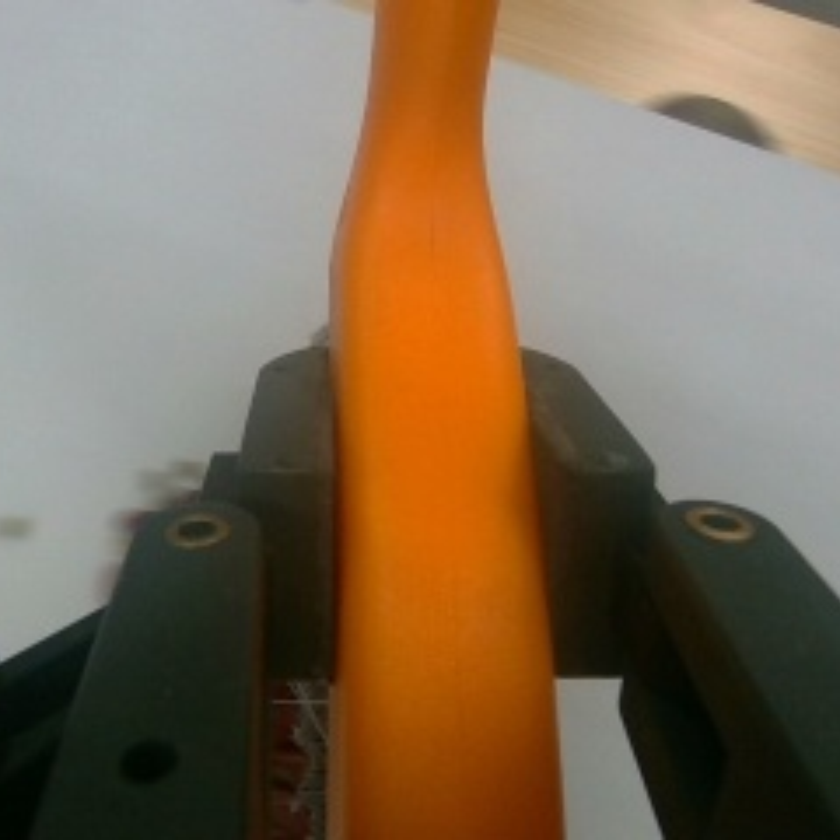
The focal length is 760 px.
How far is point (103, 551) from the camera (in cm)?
17.9
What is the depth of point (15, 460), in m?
0.188
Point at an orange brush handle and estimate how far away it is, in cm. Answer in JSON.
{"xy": [442, 712], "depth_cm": 7.4}
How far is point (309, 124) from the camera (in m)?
0.239
